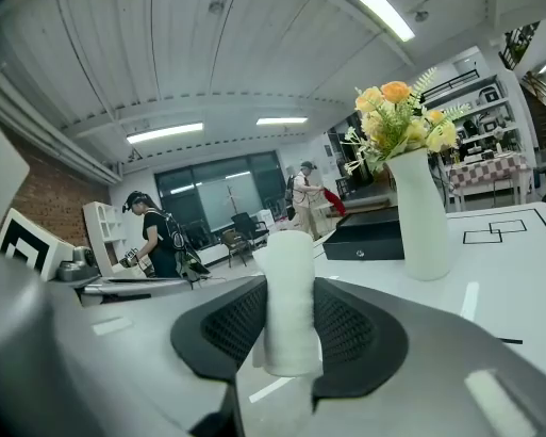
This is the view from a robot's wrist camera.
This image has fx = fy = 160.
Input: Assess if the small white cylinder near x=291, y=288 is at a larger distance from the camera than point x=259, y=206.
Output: No.
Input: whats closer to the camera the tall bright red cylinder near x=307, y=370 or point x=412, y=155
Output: Tall bright red cylinder not found.
